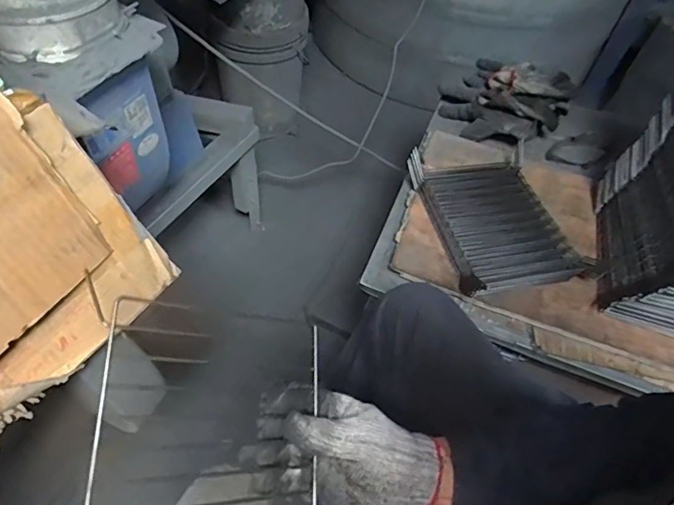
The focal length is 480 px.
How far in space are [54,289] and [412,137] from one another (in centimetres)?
166.9

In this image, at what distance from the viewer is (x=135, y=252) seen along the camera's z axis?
42.8cm

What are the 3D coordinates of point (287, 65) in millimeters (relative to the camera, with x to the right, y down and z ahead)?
(-154, -582, 1492)

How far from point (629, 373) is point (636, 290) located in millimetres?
130

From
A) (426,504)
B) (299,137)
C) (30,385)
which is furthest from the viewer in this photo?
(299,137)

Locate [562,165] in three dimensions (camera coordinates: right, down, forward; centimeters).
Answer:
(46.0, -17.8, 100.2)

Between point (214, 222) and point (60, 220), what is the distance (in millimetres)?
1061

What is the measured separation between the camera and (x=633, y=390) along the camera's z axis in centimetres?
72.2

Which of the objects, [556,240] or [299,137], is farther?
[299,137]

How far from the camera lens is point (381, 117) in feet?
6.085

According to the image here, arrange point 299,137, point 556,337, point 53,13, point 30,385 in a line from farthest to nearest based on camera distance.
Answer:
point 299,137
point 556,337
point 53,13
point 30,385

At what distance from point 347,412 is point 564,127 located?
2.868ft

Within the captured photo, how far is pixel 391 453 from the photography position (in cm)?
40.8

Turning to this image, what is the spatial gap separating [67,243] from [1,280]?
0.054 meters

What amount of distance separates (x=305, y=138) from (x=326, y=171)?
219mm

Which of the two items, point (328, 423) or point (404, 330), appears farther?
point (404, 330)

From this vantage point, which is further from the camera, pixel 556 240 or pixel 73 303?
pixel 556 240

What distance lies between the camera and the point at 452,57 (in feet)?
5.424

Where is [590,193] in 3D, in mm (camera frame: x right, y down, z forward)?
(483, -113, 941)

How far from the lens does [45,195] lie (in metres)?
0.365

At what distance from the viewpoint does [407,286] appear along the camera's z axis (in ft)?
2.271

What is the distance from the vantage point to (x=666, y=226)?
2.362ft

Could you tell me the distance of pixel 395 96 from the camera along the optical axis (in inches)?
70.54
